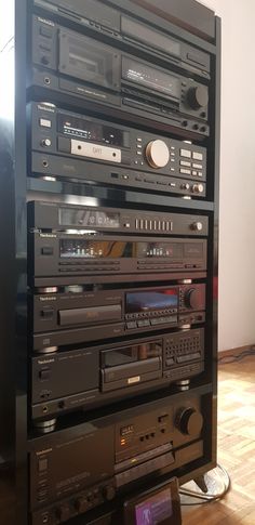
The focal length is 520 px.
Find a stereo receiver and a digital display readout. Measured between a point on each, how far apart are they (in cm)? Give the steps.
Stereo receiver: pixel (112, 221), depth ≈ 107.3 cm
Digital display readout: pixel (119, 249), depth ≈ 108.4 cm
Gap across the image ≈ 5.9 cm
Depth gap = 108.4 - 107.3 = 1.1 cm
Distance = √(gap across the image² + depth gap²) = √(5.9² + 1.1²) = 6.0 cm
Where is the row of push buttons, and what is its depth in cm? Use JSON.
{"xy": [151, 323], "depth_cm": 115.2}
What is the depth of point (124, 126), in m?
1.116
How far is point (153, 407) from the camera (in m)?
1.146
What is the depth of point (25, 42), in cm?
92.3
